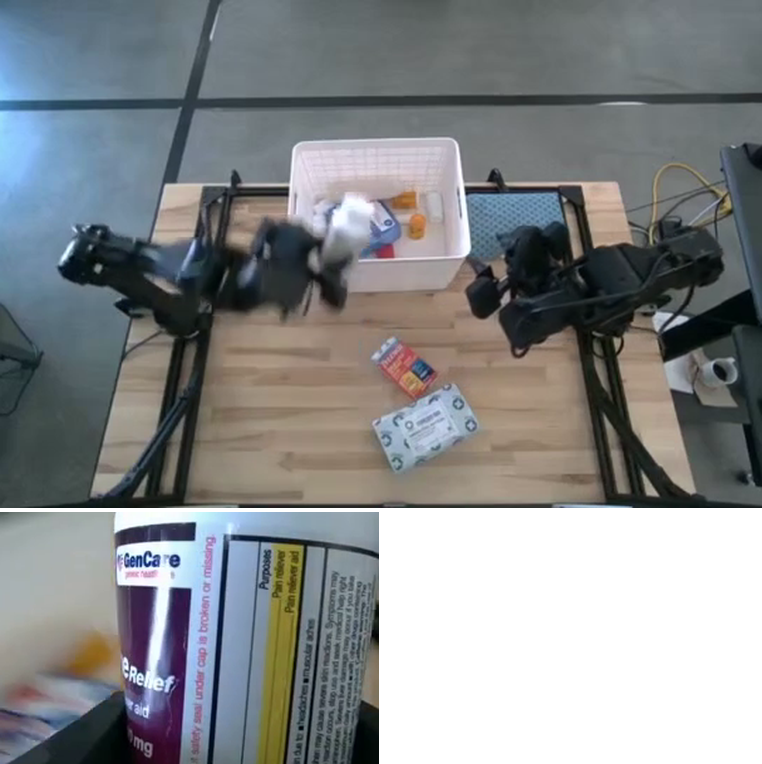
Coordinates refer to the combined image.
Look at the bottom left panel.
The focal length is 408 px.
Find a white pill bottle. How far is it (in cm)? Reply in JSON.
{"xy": [248, 647], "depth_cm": 7.2}
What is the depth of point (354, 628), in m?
0.078
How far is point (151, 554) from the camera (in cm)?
7.5
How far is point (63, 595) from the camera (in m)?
0.492
